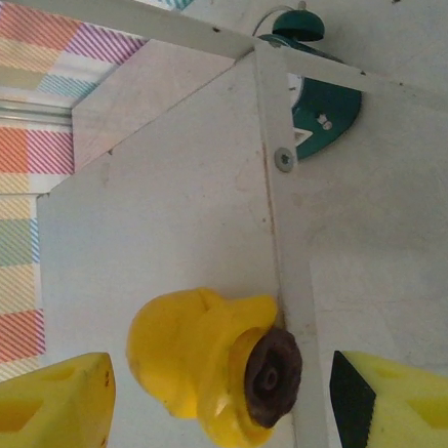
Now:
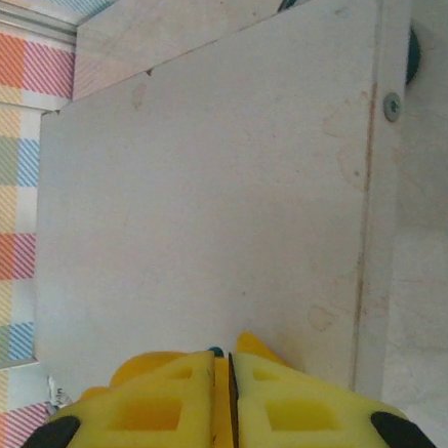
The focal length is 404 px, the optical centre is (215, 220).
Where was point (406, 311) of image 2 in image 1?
[397, 331]
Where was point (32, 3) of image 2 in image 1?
[28, 97]
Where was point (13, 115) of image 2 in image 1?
[23, 198]
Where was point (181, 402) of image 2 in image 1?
on the gripper
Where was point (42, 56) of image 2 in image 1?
[43, 141]
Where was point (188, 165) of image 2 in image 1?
[148, 229]
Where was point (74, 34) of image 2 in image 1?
[69, 116]
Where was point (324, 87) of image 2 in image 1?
[231, 151]
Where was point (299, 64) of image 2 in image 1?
[212, 133]
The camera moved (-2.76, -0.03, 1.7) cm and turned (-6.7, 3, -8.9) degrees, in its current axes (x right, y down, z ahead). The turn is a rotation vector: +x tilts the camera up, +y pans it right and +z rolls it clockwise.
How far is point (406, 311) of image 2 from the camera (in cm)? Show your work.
Match in image 1: (397, 331)
Lens distortion: small
With the camera's turn undone = (397, 331) rotated by (6.7, -3, 8.9) degrees = (353, 304)
Disparity in x = 353 - 406 = -53 px
Pixels from centre = 353 - 215 = 138 px
Depth = (focal length * move right - pixels from centre * move ahead) / disparity = (404 * (-2.76) - 138 * 1.7) / (-53) = (-1115.04 - 234.6) / (-53) = -1349.64 / (-53) = 25.5 cm
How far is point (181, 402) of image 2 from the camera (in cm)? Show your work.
Match in image 1: it moves with the camera, so can't triangulate
Depth by eye ~ 6.8 cm
